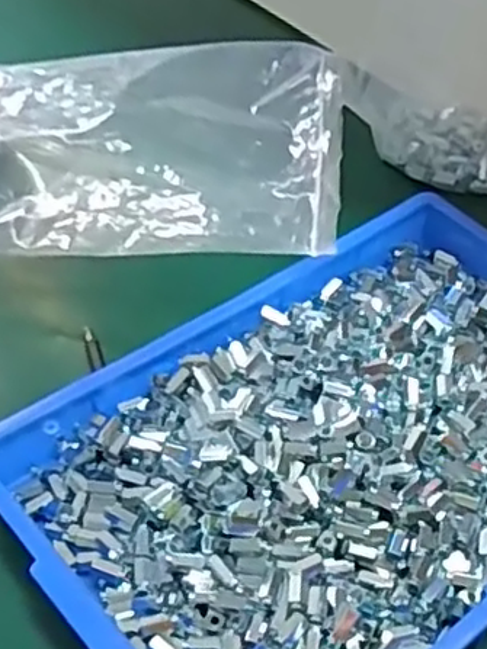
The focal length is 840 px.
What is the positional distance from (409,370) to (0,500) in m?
0.280

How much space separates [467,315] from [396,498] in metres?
0.171

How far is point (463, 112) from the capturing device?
31.83 inches

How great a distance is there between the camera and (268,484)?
504 mm

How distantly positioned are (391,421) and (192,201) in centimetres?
23.5

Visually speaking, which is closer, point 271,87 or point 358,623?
point 358,623

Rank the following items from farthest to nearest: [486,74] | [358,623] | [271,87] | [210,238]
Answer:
[486,74]
[271,87]
[210,238]
[358,623]

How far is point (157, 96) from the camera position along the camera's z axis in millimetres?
717

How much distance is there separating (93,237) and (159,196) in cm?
7.0

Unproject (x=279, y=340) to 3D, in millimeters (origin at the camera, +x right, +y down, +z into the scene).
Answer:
(26, 12, 600)

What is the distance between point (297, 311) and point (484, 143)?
0.287 metres

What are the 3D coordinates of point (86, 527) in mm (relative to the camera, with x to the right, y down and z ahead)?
(-97, 126, 514)

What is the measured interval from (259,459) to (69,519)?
12.3cm

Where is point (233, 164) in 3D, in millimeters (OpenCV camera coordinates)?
(-7, -121, 670)

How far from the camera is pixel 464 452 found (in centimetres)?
54.0

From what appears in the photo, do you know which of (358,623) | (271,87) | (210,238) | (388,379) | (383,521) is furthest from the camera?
(271,87)

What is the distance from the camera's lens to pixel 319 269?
62.7 cm

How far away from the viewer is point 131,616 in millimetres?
463

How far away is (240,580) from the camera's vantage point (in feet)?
1.529

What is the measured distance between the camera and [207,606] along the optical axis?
461mm

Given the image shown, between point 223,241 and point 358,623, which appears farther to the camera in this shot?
point 223,241

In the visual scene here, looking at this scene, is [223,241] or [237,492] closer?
[237,492]

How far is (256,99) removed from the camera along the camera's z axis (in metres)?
0.724
